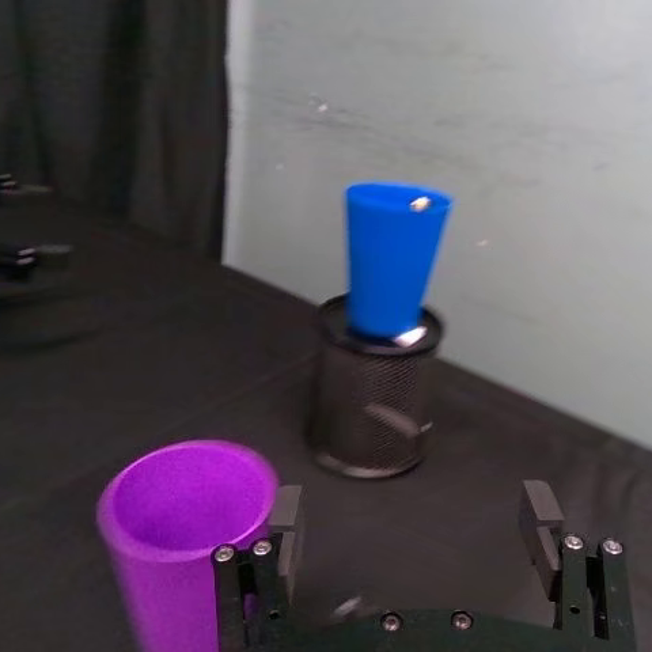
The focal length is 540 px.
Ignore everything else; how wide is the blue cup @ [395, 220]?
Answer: 49 millimetres
